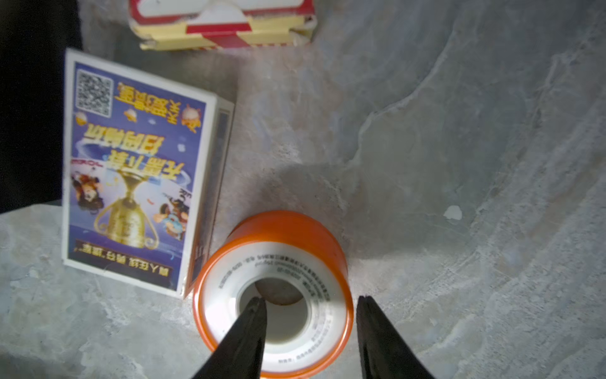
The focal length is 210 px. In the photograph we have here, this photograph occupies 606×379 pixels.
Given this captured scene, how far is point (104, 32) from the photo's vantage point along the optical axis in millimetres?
95

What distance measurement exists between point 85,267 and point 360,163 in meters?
0.14

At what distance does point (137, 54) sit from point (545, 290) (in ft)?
0.78

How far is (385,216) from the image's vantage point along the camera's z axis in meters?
0.11

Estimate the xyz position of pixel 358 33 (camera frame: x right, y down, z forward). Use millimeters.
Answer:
(22, -62, 91)

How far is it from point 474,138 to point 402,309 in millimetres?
92

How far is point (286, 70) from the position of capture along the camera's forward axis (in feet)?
0.31

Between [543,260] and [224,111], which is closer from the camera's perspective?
[224,111]

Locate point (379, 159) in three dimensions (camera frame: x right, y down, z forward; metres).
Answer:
(0.035, -0.012, 0.104)

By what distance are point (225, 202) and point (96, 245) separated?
0.06 metres

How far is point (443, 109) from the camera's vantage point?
98 millimetres

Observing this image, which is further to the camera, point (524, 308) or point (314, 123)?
point (524, 308)

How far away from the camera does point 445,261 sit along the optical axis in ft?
0.38

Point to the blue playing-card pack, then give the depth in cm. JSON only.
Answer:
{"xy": [134, 170], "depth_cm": 9.2}

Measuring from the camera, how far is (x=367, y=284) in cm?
12.0

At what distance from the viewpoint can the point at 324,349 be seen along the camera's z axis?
100 mm

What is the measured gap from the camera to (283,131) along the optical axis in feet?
0.33
